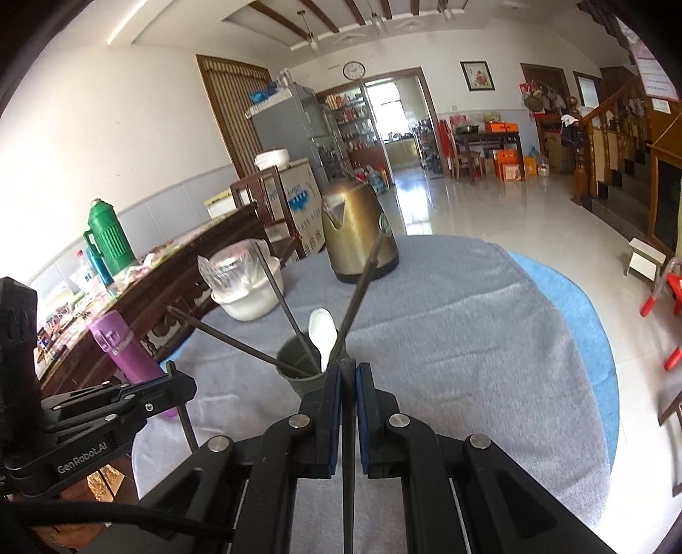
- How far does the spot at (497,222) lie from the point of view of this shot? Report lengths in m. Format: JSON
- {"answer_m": 2.001}
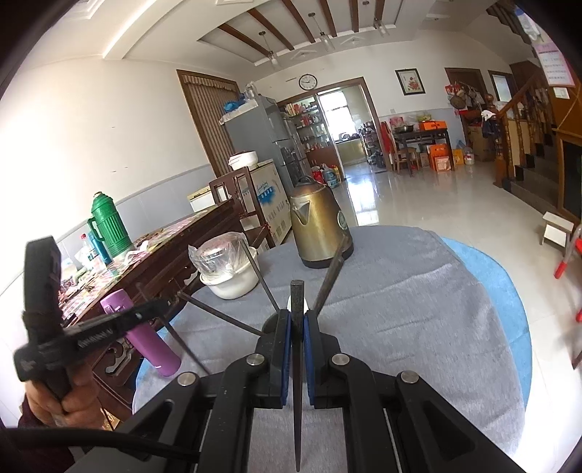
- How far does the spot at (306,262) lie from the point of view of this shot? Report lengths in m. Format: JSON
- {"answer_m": 0.620}
